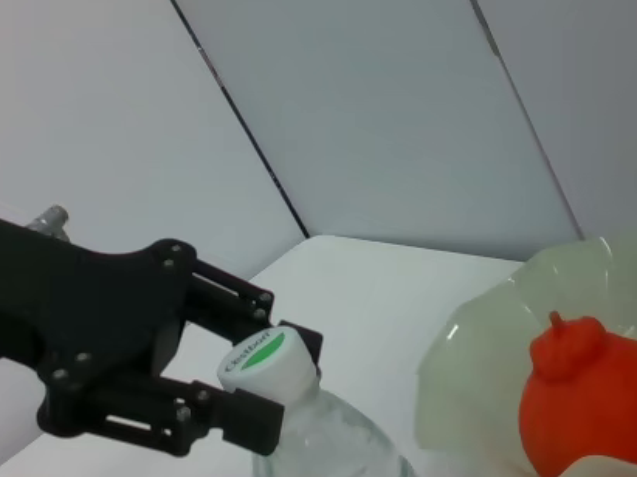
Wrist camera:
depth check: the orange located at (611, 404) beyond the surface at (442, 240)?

no

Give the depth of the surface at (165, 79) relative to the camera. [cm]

92.0 centimetres, roughly.

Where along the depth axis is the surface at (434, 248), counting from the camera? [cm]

82.5 centimetres, roughly.

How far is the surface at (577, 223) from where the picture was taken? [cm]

Depth: 65.5 centimetres.

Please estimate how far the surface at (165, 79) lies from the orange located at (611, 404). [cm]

That's roughly 60.8 centimetres.

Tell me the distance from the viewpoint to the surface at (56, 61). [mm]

I'd say 870 millimetres.

